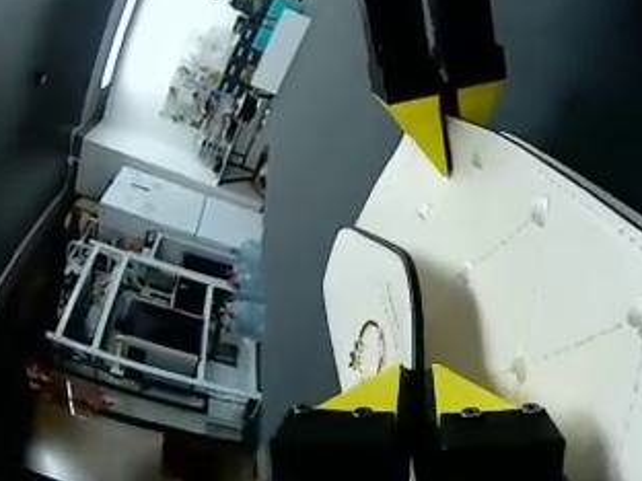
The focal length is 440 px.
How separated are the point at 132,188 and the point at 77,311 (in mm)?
1910

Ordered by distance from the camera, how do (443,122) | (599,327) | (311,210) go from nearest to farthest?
(599,327) → (443,122) → (311,210)

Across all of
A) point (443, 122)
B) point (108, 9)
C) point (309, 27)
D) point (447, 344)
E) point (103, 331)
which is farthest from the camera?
point (108, 9)

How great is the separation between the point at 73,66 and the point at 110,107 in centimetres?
91.7

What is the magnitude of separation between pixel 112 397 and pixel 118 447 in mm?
2106

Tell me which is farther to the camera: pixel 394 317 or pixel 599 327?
pixel 394 317

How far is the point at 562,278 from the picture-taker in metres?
0.093

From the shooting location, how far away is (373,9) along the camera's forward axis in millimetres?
136

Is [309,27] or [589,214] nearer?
[589,214]

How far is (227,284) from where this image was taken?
4.034 m

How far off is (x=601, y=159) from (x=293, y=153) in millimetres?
683

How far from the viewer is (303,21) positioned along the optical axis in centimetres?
141.5

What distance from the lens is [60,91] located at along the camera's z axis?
4.716 meters

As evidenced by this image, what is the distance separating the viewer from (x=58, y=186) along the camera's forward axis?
16.612 ft

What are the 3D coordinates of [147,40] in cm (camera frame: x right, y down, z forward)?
(-243.3, -254.7, 503.0)

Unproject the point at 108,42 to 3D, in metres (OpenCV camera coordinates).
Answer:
(-2.848, -2.396, 4.672)

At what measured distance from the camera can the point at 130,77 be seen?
5.277 metres

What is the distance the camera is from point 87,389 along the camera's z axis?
280.6 centimetres

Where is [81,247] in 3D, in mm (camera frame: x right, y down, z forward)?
(-2423, 103, 3889)

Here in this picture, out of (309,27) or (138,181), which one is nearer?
(309,27)

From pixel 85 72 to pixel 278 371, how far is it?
5.723 m

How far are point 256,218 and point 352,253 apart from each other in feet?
16.289

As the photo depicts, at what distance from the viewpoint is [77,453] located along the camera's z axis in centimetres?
407.2
